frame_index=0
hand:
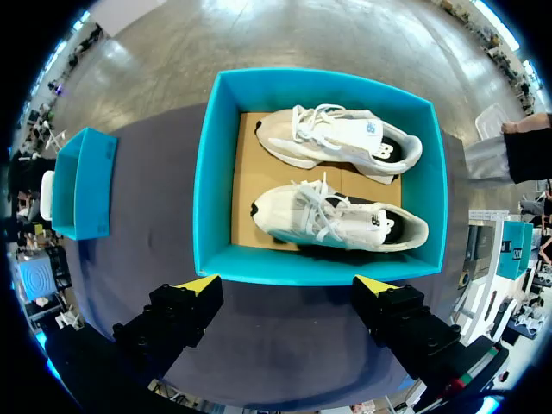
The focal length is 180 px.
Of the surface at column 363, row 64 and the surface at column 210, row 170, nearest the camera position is the surface at column 210, row 170.
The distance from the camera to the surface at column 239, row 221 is 33.9 centimeters.
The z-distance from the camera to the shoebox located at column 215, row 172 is 24.6 centimeters.
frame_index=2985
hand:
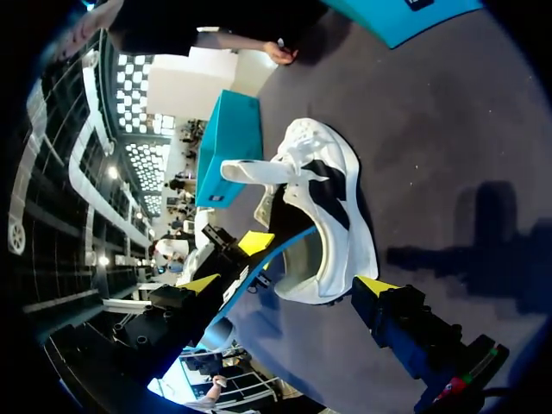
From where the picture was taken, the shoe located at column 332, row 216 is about 19.4 centimeters away.
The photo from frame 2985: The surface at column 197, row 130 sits 642.7 centimeters from the camera.
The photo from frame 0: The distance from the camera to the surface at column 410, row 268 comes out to 23.1 centimeters.
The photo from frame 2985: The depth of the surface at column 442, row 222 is 14.2 centimeters.
